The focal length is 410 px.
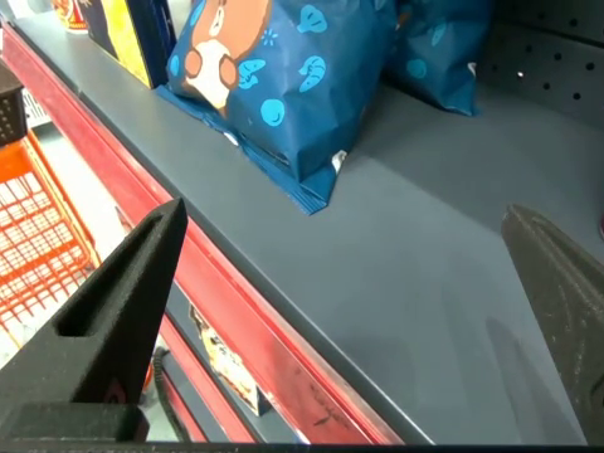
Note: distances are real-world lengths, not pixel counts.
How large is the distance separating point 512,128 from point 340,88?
165 mm

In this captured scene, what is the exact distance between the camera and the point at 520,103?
35.6cm

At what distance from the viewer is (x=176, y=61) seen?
30.9 centimetres

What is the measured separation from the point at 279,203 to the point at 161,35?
205 mm

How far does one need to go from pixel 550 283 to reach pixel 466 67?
11.54 inches

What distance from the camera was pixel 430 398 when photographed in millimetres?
181

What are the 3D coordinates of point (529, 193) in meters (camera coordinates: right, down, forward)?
(0.154, -0.023, 0.273)

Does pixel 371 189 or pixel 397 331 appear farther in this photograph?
pixel 371 189

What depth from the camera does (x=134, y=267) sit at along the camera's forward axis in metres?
0.10

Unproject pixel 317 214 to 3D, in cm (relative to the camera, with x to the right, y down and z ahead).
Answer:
(1.0, -0.8, 26.2)

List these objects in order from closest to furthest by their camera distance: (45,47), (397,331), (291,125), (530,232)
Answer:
(530,232) < (397,331) < (291,125) < (45,47)

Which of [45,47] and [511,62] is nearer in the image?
[511,62]

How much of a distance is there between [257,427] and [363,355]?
44.7 centimetres

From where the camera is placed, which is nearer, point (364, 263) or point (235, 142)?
point (364, 263)

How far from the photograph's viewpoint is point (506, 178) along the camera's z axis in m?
0.28

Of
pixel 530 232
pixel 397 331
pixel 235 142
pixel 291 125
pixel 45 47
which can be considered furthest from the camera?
pixel 45 47

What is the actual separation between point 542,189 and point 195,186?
237 millimetres

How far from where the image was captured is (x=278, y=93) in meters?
0.25

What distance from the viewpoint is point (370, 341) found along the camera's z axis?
0.659 feet

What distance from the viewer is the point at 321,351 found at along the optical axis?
0.20m

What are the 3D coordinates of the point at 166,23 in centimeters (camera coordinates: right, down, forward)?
(-11.6, -17.6, 36.0)

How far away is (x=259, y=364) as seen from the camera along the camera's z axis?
0.776ft

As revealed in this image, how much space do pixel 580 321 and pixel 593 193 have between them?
23.6cm
